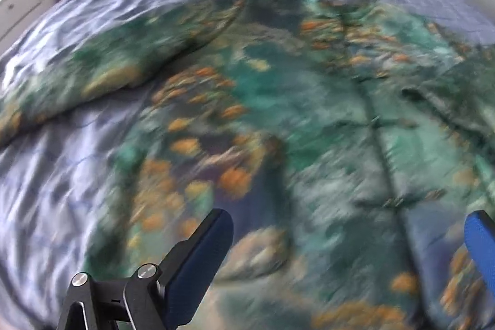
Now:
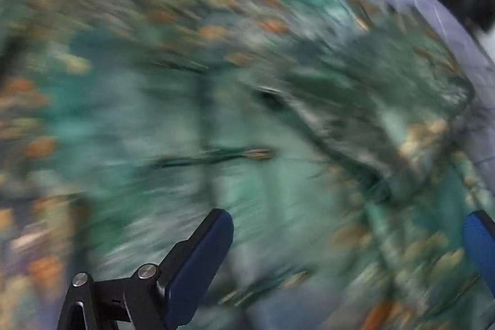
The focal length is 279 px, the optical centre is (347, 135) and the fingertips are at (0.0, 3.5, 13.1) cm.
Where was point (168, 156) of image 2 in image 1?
[346, 120]
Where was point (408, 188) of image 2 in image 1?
out of view
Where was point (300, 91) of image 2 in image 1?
[430, 90]
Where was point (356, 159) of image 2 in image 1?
[468, 127]
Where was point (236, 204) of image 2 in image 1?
[392, 149]
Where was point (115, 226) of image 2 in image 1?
[310, 154]
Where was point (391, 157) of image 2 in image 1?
[490, 131]
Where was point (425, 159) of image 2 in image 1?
out of view
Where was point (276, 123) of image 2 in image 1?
[414, 110]
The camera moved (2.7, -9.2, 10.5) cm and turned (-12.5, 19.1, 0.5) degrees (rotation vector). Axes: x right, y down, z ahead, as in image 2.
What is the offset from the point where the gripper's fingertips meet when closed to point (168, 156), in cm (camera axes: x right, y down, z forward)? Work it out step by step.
Match in image 1: (346, 120)
Lens distortion: large, but it has little effect on this depth
With the camera's turn undone = (346, 120) rotated by (12.5, -19.1, -0.5) degrees = (246, 54)
Disparity in y = 54 − 156 = -102 px
Pixels from centre = 54 − 135 = -81 px
Depth = (focal length × move down − pixels from centre × move ahead) / disparity = (279 × (-9.2) − (-81) × 10.5) / (-102) = (-2566.8 − (-850.5)) / (-102) = -1716.3 / (-102) = 16.8 cm
Right of the camera ≈ -12.7 cm
Down from the camera ≈ 1.5 cm
From the fingertips = (right, down, depth) − fingertips = (-12.7, 1.5, 16.8) − (0.0, 3.5, 13.1) = (-12.7, -2.0, 3.7) cm
Between the fingers? no
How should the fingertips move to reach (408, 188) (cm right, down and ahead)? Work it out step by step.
Match in image 1: out of view, so can't triangulate
Depth by eye ≈ 20.7 cm
Right of the camera ≈ 4.7 cm
Down from the camera ≈ 4.1 cm
From the fingertips = (right, down, depth) − fingertips = (4.7, 4.1, 20.7) − (0.0, 3.5, 13.1) = (4.7, 0.6, 7.6) cm
Between the fingers? no
